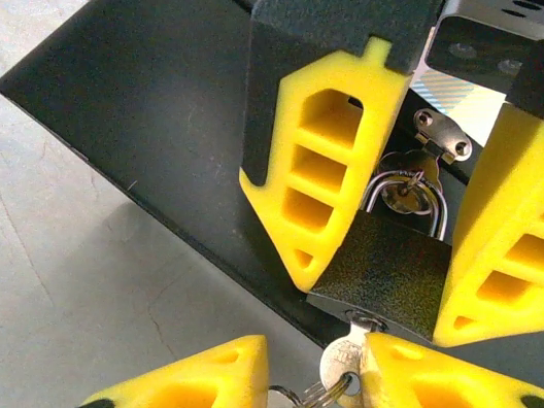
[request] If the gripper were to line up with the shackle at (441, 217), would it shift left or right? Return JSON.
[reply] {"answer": "right"}
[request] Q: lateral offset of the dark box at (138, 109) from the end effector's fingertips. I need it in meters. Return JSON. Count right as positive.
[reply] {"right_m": -0.053}
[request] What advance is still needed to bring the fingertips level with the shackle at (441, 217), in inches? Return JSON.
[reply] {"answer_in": 1.7}
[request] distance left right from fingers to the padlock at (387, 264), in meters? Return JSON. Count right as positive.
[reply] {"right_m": 0.018}
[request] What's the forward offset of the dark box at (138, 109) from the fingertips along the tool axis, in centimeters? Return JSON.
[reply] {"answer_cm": 5.4}
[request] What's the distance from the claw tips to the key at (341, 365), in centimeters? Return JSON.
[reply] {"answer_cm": 0.8}
